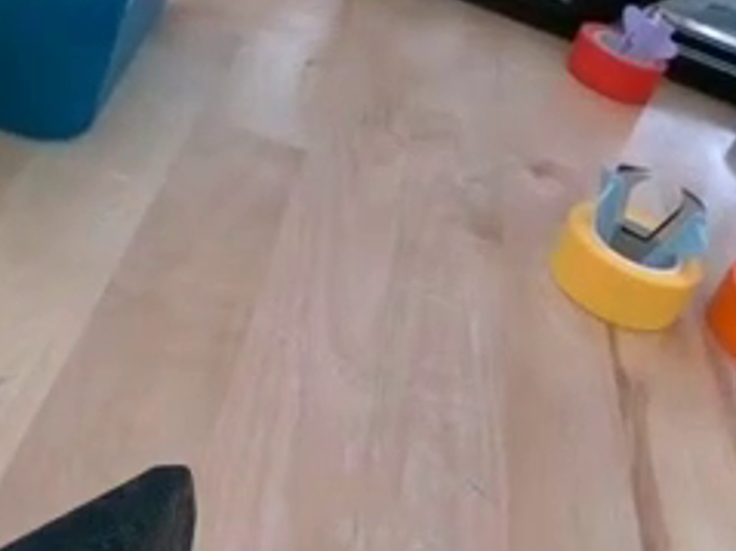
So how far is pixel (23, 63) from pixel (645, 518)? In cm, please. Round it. My estimate is 27 centimeters.
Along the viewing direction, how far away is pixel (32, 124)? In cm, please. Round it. 38 centimeters.
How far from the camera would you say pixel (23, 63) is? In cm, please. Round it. Roughly 36 centimeters from the viewpoint.
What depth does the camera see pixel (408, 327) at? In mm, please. Around 366 millimeters.
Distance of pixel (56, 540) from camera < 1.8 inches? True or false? false
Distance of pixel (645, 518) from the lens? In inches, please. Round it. Roughly 13 inches from the viewpoint.
